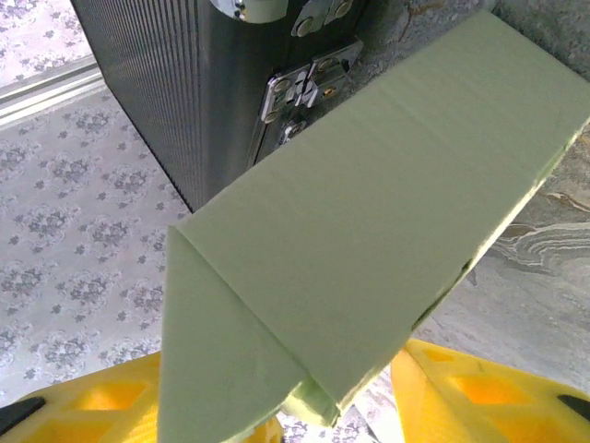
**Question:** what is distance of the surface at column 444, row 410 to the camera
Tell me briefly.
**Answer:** Looks like 0.062 m.

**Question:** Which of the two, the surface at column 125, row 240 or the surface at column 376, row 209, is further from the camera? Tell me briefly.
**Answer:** The surface at column 125, row 240 is the more distant one.

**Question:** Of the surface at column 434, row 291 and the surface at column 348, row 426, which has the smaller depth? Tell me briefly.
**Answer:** The surface at column 434, row 291, by the look of it.

